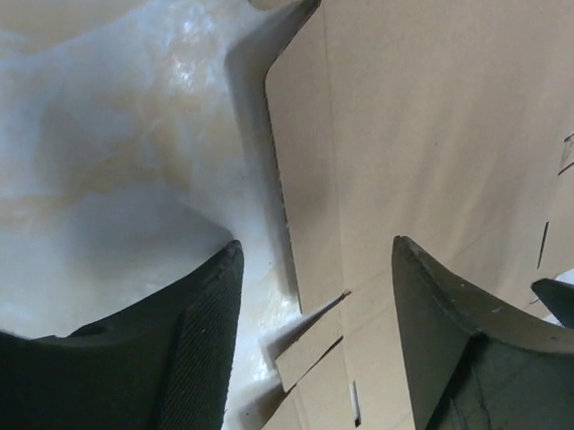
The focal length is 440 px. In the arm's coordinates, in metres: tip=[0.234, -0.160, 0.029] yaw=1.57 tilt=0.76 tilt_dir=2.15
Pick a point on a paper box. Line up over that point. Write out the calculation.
Paper box: at (450, 100)
Where the gripper would land: (288, 224)
Error right in the image ≈ 0.086 m
Error up in the image ≈ 0.032 m
Image right, in the arm's axes = (cos(yaw), sin(yaw)) = (cos(1.57), sin(1.57)) = (0.001, 1.000)
Image up, in the arm's axes = (-sin(yaw), cos(yaw)) = (-1.000, 0.001)
Move = error right · image right + error up · image up = 0.086 · (0.001, 1.000) + 0.032 · (-1.000, 0.001) = (-0.032, 0.086) m
Goal = tip + move = (0.234, -0.160) + (-0.032, 0.086) = (0.202, -0.074) m
Length of the move = √((-0.032)² + 0.086²) = 0.092 m
Lined up before moving (within 0.02 m)? 0.092 ≥ 0.02, so no
